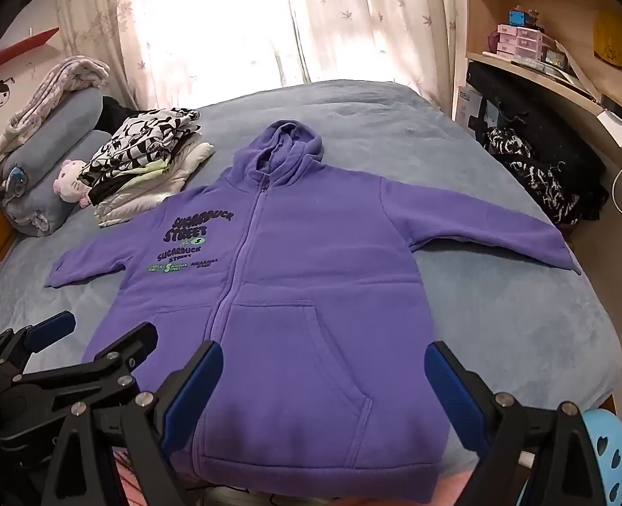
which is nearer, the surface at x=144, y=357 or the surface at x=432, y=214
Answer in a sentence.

The surface at x=144, y=357 and the surface at x=432, y=214 differ in depth, and the closer of them is the surface at x=144, y=357.

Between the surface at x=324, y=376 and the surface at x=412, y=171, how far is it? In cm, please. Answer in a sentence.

The Euclidean distance from the surface at x=412, y=171 to the surface at x=324, y=376 measures 47.7 centimetres.

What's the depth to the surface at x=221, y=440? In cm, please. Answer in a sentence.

The surface at x=221, y=440 is at a depth of 20.6 centimetres.

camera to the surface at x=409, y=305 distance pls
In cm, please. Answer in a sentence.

The depth of the surface at x=409, y=305 is 30.0 centimetres.

